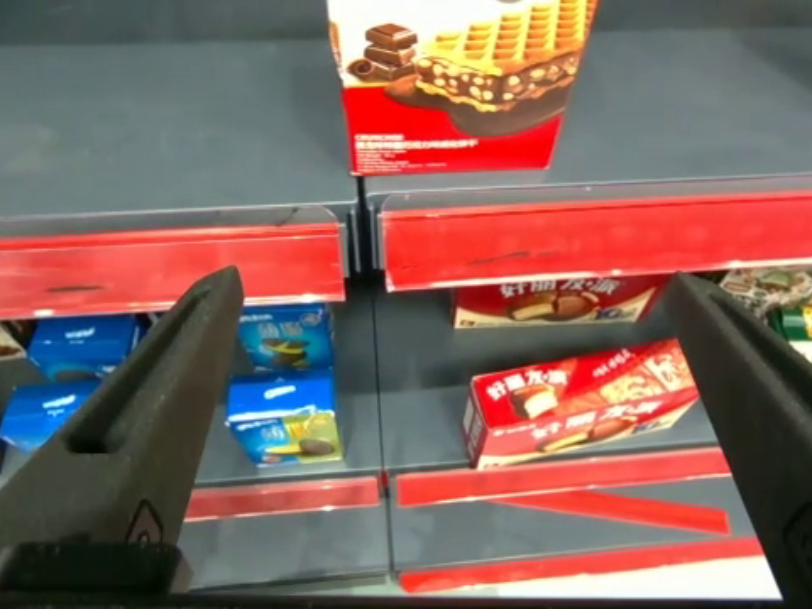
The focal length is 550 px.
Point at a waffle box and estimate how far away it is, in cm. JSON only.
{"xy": [457, 66], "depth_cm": 21.5}
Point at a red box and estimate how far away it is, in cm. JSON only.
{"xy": [547, 408], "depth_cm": 51.2}
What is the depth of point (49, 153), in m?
0.285
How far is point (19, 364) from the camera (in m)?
0.606
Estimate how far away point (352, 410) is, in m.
0.614
